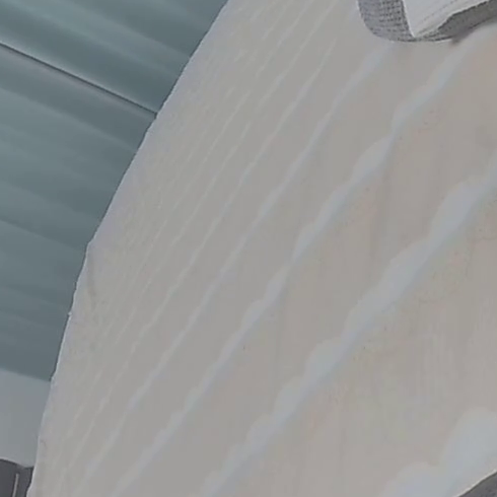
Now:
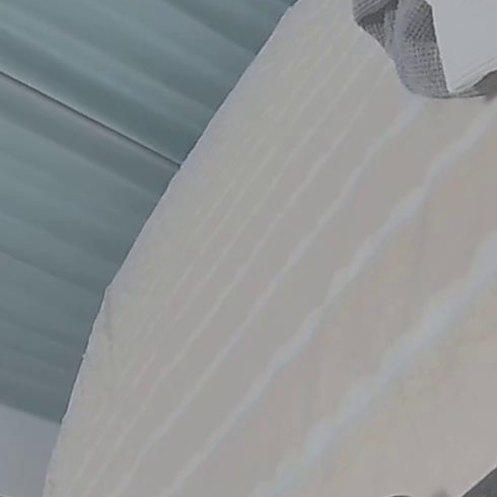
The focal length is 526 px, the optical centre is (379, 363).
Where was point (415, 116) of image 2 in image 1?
[381, 60]
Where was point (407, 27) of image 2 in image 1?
out of view
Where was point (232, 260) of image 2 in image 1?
[205, 214]
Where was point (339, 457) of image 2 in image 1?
[305, 422]
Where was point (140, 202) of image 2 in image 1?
[119, 153]
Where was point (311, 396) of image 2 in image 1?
[279, 357]
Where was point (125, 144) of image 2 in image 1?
[102, 96]
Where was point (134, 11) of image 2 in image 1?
out of view
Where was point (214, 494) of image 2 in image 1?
[191, 456]
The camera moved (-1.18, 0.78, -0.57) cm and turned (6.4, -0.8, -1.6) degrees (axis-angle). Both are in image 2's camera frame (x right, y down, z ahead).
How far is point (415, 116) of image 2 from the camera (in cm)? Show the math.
In image 1: (381, 60)
Lens distortion: too large to triangulate
Estimated depth: about 28.4 cm
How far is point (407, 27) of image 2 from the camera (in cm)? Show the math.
In image 1: out of view, so can't triangulate
Estimated depth: about 25.2 cm
